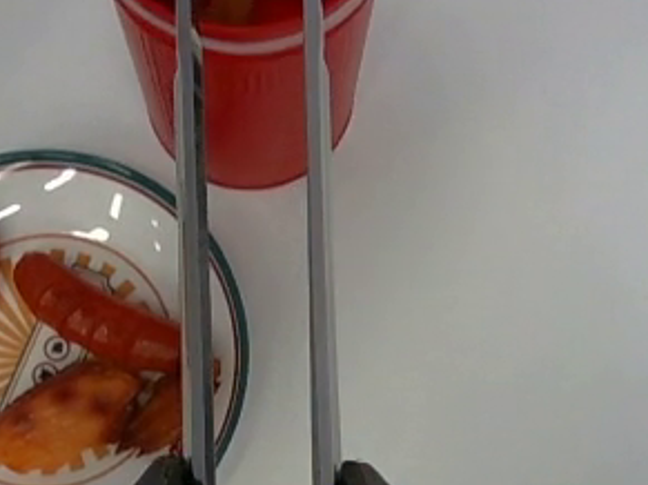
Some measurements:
<question>Compute the norm of the vector from pixel (540,219) to pixel (38,110).
[a] 51.5 centimeters
[b] 26.0 centimeters</question>
<answer>[b] 26.0 centimeters</answer>
<question>Tell me the distance from the viewpoint to pixel (540,219).
[a] 160.2 centimeters
[b] 44.9 centimeters
[c] 84.8 centimeters
[d] 23.8 centimeters</question>
<answer>[b] 44.9 centimeters</answer>
<question>Measure pixel (499,123) to pixel (548,99), straight line.
[a] 1.5 centimeters
[b] 5.8 centimeters
[c] 2.9 centimeters
[d] 0.7 centimeters</question>
<answer>[c] 2.9 centimeters</answer>
<question>how far away is pixel (23,261) from the camera in this shot
[a] 40.4 centimeters
[b] 153.0 centimeters
[c] 78.6 centimeters</question>
<answer>[a] 40.4 centimeters</answer>
<question>Let me know the depth of pixel (499,123).
[a] 13.4 centimeters
[b] 86.2 centimeters
[c] 46.3 centimeters
[d] 24.9 centimeters</question>
<answer>[c] 46.3 centimeters</answer>
<question>From where this photo was taken, how far away is pixel (223,196)?
[a] 27.9 centimeters
[b] 111.1 centimeters
[c] 70.1 centimeters
[d] 44.3 centimeters</question>
<answer>[d] 44.3 centimeters</answer>
<question>Camera-to-pixel (38,110) range?
[a] 45.1 centimeters
[b] 25.3 centimeters</question>
<answer>[a] 45.1 centimeters</answer>
<question>What's the distance to pixel (395,437) from the camera position?
[a] 41.3 centimeters
[b] 89.2 centimeters
[c] 60.7 centimeters</question>
<answer>[a] 41.3 centimeters</answer>
